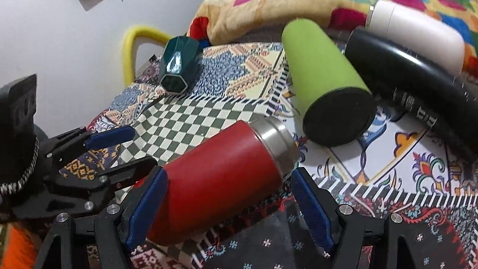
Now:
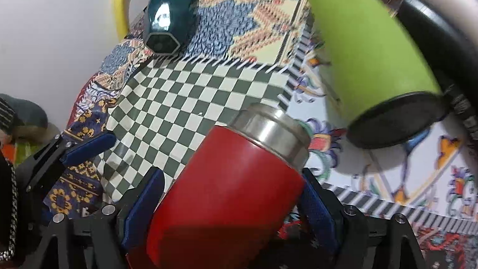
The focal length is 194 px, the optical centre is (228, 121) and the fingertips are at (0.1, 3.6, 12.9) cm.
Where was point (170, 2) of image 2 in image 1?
[181, 51]
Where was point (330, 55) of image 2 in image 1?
[296, 85]
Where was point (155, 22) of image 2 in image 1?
[169, 65]
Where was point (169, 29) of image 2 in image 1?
[180, 72]
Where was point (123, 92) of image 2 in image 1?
[139, 119]
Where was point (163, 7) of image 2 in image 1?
[176, 54]
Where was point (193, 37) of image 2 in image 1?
[197, 82]
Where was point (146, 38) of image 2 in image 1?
[161, 78]
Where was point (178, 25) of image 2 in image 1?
[186, 70]
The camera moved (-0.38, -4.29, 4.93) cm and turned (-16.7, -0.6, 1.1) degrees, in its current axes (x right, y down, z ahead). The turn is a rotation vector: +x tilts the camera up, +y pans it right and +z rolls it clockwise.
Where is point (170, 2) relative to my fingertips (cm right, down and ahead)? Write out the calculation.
In image 1: (181, 51)
Lens distortion: too large to triangulate
Depth ≈ 19.8 cm
Right of the camera ≈ -7.1 cm
Down from the camera ≈ -14.7 cm
Offset = (right, down, depth) − fingertips = (-7.1, -14.7, 19.8) − (0.1, 3.6, 12.9) = (-7.2, -18.3, 6.9) cm
Between the fingers? no
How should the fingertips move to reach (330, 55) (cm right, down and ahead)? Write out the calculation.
In image 1: (296, 85)
Lens distortion: too large to triangulate
Depth ≈ 11.1 cm
Right of the camera ≈ 6.8 cm
Down from the camera ≈ -4.4 cm
Offset = (right, down, depth) − fingertips = (6.8, -4.4, 11.1) − (0.1, 3.6, 12.9) = (6.7, -8.0, -1.8) cm
Between the fingers? no
